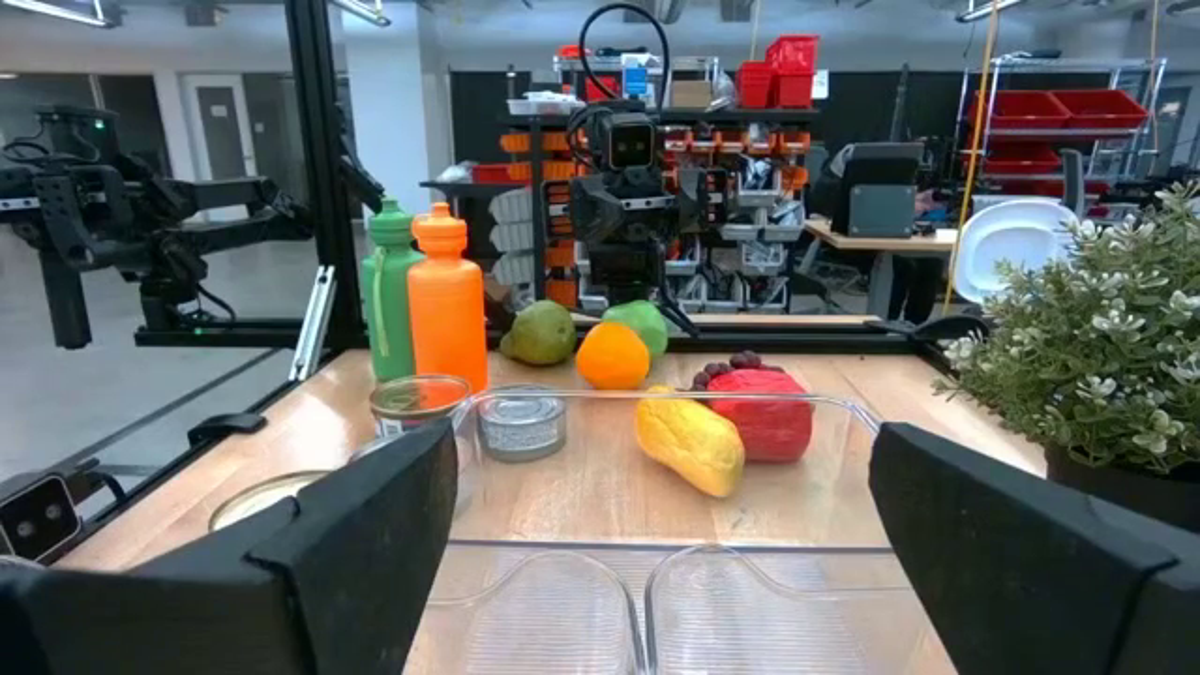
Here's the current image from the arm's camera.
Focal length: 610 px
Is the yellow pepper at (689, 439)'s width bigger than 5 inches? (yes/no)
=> No.
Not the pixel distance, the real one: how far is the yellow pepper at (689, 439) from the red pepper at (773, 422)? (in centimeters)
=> 7.4
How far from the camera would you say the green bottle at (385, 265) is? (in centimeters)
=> 62.0
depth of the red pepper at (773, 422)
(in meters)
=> 0.475
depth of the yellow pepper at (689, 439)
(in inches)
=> 17.8
